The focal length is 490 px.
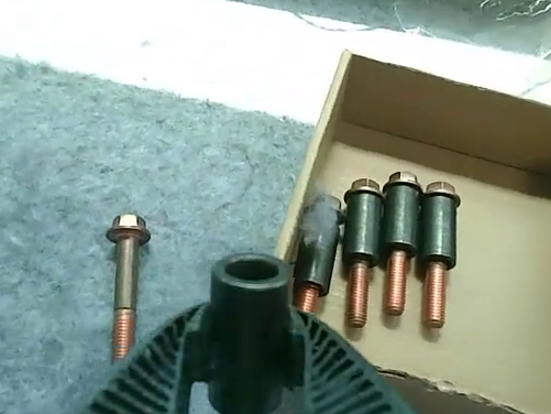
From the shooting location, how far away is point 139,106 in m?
0.29

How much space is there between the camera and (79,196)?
0.840ft

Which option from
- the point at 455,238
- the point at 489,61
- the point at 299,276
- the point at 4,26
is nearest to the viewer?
the point at 299,276

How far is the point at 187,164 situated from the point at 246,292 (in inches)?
6.98

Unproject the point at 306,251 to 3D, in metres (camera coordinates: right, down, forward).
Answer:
(0.014, 0.021, 0.230)

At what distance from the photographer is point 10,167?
262 mm

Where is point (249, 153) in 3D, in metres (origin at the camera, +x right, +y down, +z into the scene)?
(-0.015, -0.030, 0.281)

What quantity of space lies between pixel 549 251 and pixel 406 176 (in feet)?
0.28

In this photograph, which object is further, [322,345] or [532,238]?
[532,238]

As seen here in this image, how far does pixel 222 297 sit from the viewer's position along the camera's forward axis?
0.11 meters

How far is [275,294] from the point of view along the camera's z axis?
10.8 cm

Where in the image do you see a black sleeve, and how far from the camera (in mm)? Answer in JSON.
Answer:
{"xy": [249, 292], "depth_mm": 105}

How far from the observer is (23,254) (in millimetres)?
236

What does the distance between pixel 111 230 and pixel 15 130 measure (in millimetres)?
95

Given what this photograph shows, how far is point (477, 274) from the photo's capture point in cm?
25.1

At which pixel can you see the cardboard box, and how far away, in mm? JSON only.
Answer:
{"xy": [460, 138], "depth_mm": 282}

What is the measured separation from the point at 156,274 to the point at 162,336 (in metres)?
0.14

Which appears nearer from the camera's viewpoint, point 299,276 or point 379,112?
point 299,276

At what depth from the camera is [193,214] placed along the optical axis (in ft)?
0.84

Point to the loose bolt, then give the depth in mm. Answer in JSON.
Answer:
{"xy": [127, 280], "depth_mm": 225}
